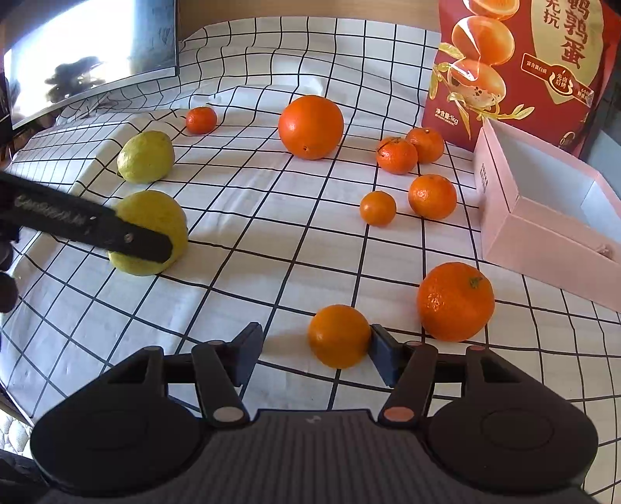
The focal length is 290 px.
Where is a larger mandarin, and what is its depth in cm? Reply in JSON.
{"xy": [455, 301], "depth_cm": 14.6}
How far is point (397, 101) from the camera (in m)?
0.38
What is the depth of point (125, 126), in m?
0.31
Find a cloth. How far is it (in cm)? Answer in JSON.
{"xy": [272, 217], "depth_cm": 24.1}
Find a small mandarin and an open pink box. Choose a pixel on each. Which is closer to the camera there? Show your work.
Small mandarin: pixel (339, 335), depth: about 12.7 cm
Open pink box: pixel (543, 217), depth: about 16.0 cm
Compare the depths: 12.7 < 16.0
Closer to the camera: small mandarin
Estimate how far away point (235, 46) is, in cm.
37.1
